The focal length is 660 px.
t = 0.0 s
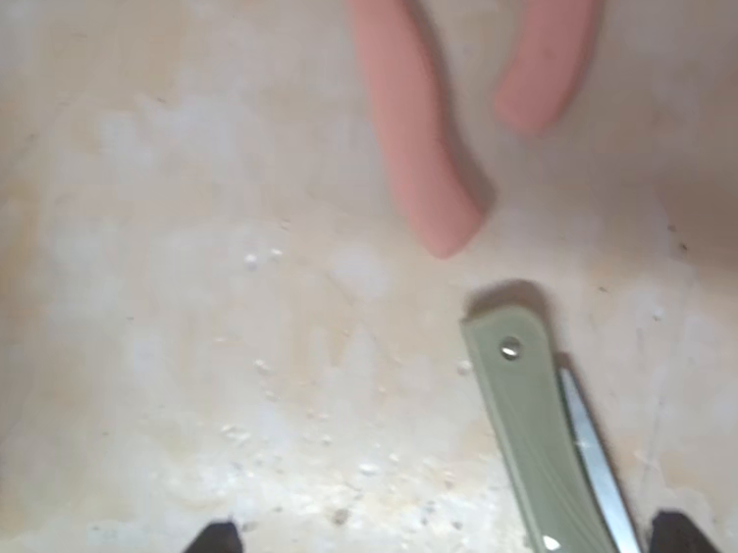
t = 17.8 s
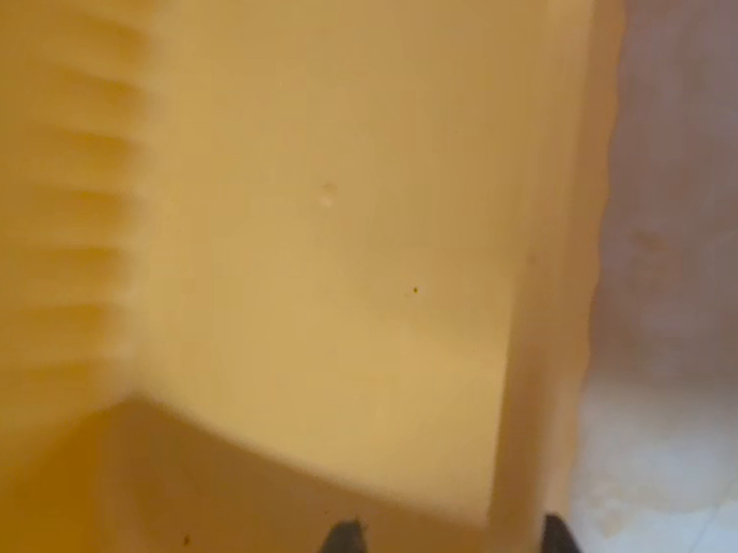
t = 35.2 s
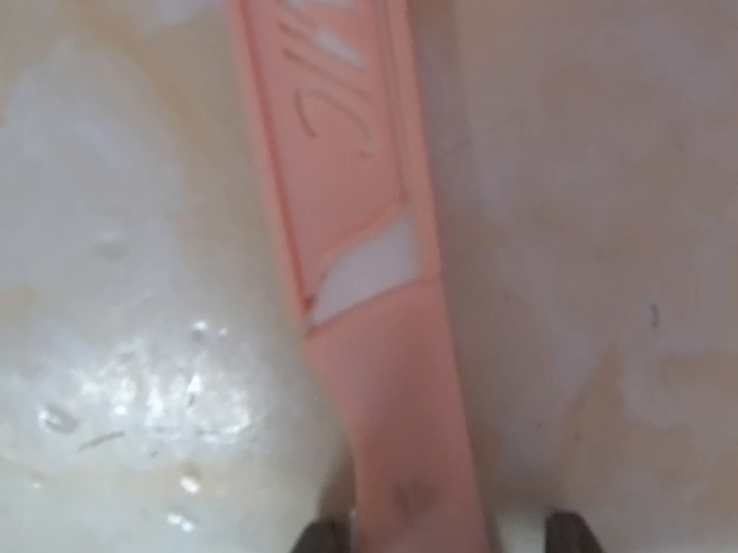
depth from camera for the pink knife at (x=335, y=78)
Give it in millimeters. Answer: Approx. 73 mm.
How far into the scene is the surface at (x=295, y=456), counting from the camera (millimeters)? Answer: Approx. 98 mm.
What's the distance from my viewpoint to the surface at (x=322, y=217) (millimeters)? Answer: Approx. 78 mm.
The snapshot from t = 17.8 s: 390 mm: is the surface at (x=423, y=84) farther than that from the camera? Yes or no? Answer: No.
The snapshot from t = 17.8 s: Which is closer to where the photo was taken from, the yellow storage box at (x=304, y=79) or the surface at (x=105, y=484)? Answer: The yellow storage box at (x=304, y=79).
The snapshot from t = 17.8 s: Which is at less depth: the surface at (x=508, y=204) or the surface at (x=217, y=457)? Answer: The surface at (x=508, y=204).
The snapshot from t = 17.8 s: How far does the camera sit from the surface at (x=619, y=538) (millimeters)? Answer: Approx. 137 mm.
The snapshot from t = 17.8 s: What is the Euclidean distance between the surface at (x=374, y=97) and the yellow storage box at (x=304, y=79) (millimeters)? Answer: Approx. 23 mm.
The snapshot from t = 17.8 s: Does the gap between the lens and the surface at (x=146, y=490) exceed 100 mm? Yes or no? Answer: Yes.
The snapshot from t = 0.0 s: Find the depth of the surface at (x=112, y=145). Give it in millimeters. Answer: Approx. 209 mm.
